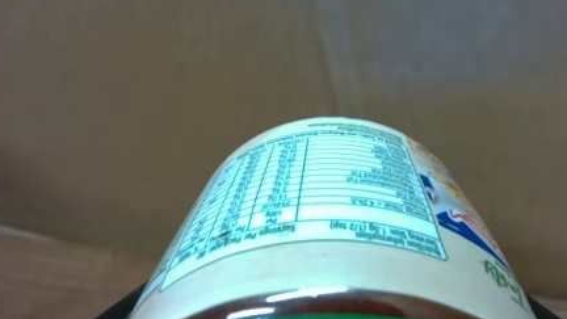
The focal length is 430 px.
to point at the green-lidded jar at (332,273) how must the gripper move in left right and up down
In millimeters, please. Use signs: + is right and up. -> (0, 31)
